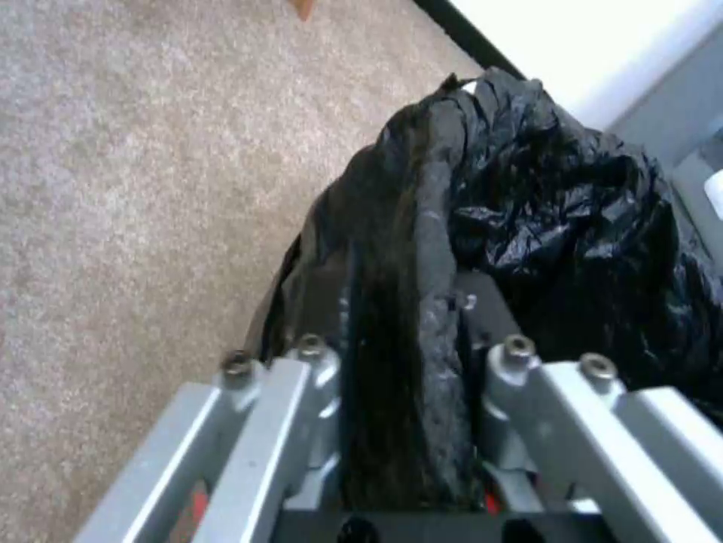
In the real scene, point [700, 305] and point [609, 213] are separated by 2.2 inches, point to point.
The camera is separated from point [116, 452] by 10.0 inches.
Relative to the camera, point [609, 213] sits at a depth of 7.9 inches.
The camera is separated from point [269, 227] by 15.6 inches.
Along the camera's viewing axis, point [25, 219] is 10.9 inches out.
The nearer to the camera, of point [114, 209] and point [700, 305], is point [700, 305].
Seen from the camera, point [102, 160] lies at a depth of 12.8 inches.
